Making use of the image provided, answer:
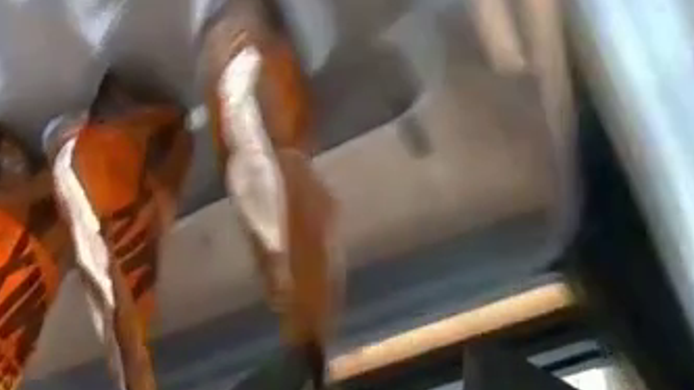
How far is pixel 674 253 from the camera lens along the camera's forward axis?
18.2 centimetres

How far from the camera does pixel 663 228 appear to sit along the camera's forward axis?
184 millimetres

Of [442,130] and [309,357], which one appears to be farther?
[442,130]

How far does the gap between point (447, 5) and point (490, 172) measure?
2.41 inches

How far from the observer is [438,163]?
232 mm

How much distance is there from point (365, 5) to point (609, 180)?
89mm

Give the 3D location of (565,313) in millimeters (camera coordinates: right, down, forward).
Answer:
(84, 46, 261)

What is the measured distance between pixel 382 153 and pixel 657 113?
3.31 inches

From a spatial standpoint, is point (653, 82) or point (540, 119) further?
point (540, 119)

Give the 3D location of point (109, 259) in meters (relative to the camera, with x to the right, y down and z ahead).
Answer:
(-0.057, 0.016, 0.159)

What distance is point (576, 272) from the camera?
22.5 cm

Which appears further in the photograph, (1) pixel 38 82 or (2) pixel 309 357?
(1) pixel 38 82

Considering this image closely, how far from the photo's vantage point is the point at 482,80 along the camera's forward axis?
0.712 ft

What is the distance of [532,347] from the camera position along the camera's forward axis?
0.27 meters

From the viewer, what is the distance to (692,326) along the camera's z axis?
0.18 metres

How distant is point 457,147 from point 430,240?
39 millimetres

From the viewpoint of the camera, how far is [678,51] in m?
0.18

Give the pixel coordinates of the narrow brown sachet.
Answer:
(301, 328)
